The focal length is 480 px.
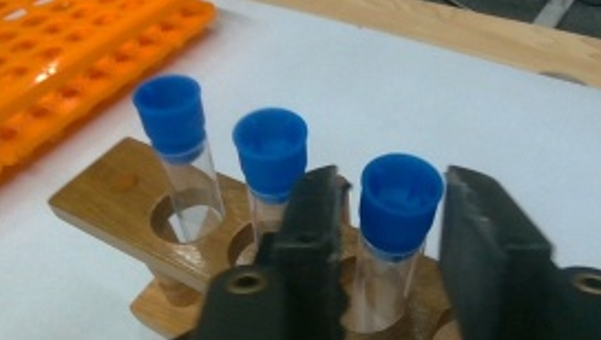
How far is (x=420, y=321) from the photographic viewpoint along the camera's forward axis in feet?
0.373

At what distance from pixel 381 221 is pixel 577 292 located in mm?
31

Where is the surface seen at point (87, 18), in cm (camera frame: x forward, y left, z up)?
(33.0, 13.8, 9.9)

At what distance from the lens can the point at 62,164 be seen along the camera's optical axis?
0.995 ft

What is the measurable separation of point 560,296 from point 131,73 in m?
0.322

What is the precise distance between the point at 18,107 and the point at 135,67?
80mm

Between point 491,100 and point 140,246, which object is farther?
point 491,100

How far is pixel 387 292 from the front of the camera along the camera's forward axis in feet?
0.304

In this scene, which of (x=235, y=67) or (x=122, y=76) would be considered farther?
(x=235, y=67)

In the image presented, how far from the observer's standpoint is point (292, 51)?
0.362 metres

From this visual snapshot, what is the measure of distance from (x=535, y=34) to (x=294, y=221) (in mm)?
378

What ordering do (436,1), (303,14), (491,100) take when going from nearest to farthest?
(491,100)
(303,14)
(436,1)

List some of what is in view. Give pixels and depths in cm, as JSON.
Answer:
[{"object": "blue-capped tube", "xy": [396, 239], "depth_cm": 7.9}, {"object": "wooden rack", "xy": [113, 204], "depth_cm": 15.5}]

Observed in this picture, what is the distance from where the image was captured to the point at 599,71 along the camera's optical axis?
0.336m

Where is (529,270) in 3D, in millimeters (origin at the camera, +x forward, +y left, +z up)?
(67, -34, -15)

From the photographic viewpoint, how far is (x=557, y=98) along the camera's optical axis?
0.292 metres

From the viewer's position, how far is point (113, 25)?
32.1cm

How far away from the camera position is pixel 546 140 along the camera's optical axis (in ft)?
0.878
